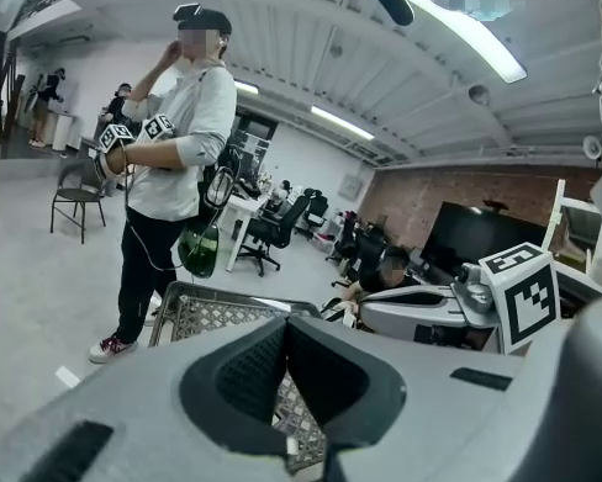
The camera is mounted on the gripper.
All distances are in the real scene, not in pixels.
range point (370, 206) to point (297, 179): 2.03 meters
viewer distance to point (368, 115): 2.96 meters
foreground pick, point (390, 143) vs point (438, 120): point (438, 120)
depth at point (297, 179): 4.80 meters
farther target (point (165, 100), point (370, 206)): point (370, 206)
